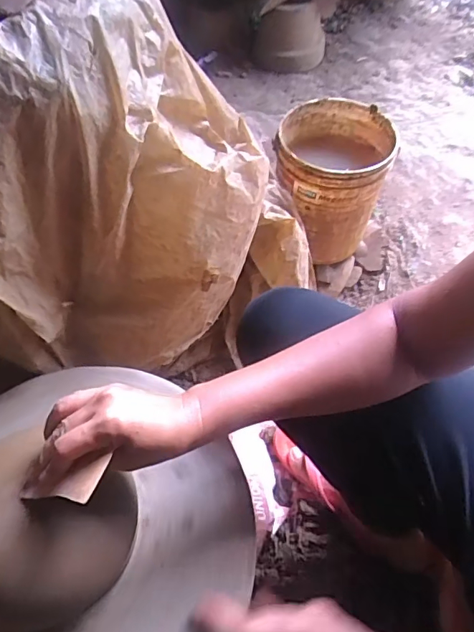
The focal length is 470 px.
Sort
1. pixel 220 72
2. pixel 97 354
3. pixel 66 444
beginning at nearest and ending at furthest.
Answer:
pixel 66 444
pixel 97 354
pixel 220 72

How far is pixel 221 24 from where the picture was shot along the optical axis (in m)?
1.130

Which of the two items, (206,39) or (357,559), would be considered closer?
(357,559)

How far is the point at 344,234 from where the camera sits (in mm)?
746

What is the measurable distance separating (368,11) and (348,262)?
2.900ft

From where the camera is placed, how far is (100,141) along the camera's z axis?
1.354ft

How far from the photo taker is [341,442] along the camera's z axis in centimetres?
47.1

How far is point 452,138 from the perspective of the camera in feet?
3.152

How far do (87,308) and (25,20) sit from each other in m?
0.297

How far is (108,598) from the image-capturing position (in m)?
0.409

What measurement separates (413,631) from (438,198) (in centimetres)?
71.7

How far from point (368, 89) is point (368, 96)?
0.087ft

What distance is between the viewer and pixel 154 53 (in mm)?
449

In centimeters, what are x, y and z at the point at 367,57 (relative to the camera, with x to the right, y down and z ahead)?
(32.4, -64.4, 115.2)

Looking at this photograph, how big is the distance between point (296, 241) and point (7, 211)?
368mm

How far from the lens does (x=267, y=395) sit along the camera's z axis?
373 millimetres

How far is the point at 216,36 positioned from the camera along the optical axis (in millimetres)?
1164

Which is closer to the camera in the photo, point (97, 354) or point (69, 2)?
point (69, 2)

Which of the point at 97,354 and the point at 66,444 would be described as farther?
the point at 97,354

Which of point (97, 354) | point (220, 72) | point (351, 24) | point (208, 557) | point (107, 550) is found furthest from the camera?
point (351, 24)

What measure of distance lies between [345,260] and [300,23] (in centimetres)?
72.5

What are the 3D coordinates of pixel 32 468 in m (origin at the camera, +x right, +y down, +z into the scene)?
(-0.158, 0.118, 0.360)

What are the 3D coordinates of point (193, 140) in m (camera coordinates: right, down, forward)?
(-0.050, -0.205, 0.539)
